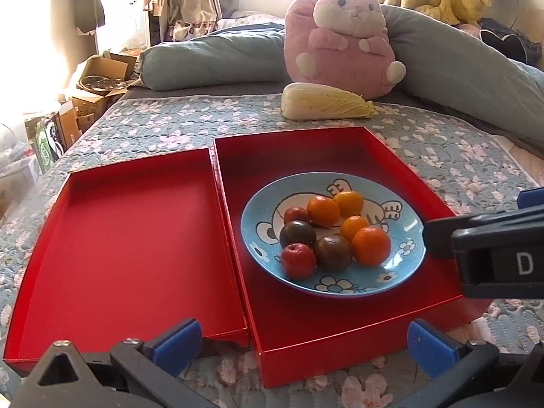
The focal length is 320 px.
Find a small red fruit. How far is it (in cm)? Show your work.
Location: (299, 261)
Endpoints: (280, 262), (315, 260)
Span in pixels = √((315 - 280)² + (262 - 260)²) = 35 px
Real span ≈ 3.3 cm
Distance from the camera = focal length × real span / span in pixels = 320 × 3.3 / 35 = 30.2 cm
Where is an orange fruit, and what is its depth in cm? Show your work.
Location: (370, 242)
Endpoints: (371, 226), (371, 266)
Span in pixels = 266 - 226 = 40 px
Real span ≈ 4.1 cm
Distance from the camera = focal length × real span / span in pixels = 320 × 4.1 / 40 = 32.8 cm
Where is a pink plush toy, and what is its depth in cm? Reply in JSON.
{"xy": [337, 43], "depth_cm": 67.3}
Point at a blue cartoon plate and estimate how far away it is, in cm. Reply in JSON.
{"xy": [384, 209], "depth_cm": 39.3}
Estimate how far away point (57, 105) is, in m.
1.131
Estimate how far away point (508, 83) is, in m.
0.682
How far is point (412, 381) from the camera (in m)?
0.250
